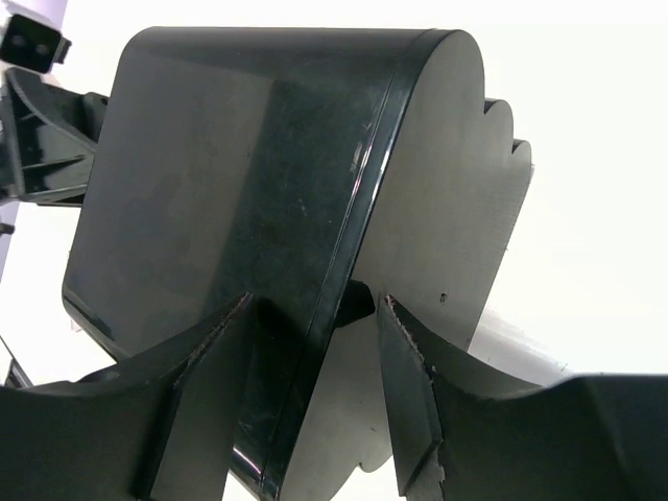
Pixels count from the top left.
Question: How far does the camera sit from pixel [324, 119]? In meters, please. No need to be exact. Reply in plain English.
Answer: From the lens, pixel [324, 119] is about 0.14 meters away.

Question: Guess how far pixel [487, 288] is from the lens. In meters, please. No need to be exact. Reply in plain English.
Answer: Measured from the camera, pixel [487, 288] is 0.27 meters away.

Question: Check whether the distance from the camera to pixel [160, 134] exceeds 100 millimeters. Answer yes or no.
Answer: Yes.

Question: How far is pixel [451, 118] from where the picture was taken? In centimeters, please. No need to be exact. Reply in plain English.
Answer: From the viewpoint of this photo, pixel [451, 118] is 15 centimeters away.

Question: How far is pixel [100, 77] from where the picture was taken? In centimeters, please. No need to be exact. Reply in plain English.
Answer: The z-distance from the camera to pixel [100, 77] is 63 centimeters.

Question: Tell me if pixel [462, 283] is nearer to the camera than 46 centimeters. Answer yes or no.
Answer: Yes.

